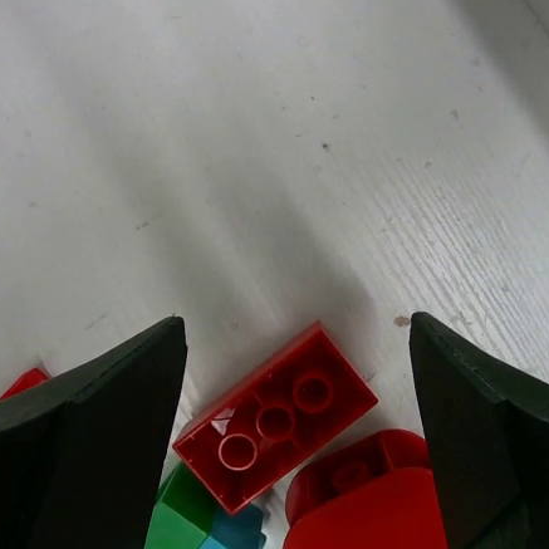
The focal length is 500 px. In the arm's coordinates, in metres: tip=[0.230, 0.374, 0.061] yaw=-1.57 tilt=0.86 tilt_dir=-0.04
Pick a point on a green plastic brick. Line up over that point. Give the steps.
Green plastic brick: pixel (177, 524)
Spot straight below the gripper: (298, 311)
Gap right in the picture ≈ -0.040 m
Gap up in the picture ≈ -0.065 m
Picture right, in the arm's axes = (cos(yaw), sin(yaw)) = (cos(-1.57), sin(-1.57)) = (0.001, -1.000)
Picture up, in the arm's axes = (-sin(yaw), cos(yaw)) = (1.000, 0.001)
Move = gap right × picture right + gap up × picture up = -0.040 × (0.001, -1.000) + (-0.065) × (1.000, 0.001) = (-0.065, 0.040) m
Target = tip + move = (0.230, 0.374) + (-0.065, 0.040) = (0.165, 0.414) m
Length of the move = √((-0.065)² + 0.040²) = 0.076 m
Lined up already (within 0.02 m)? 0.076 ≥ 0.02, so no
